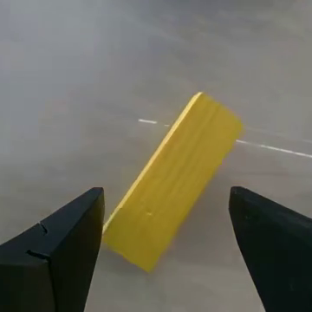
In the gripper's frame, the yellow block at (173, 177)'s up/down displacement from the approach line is 1 centimetre up.
